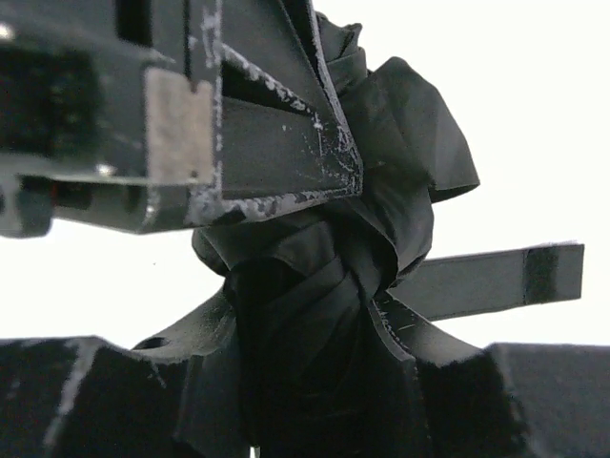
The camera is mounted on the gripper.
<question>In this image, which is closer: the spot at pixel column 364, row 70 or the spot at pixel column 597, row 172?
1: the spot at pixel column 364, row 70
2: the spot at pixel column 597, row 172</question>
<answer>1</answer>
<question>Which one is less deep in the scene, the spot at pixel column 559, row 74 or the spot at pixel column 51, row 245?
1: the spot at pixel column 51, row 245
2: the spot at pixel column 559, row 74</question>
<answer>1</answer>
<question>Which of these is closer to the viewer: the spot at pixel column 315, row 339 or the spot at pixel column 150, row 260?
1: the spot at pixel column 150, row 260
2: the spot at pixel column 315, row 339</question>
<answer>2</answer>
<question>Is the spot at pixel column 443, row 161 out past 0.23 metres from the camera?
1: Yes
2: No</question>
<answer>2</answer>
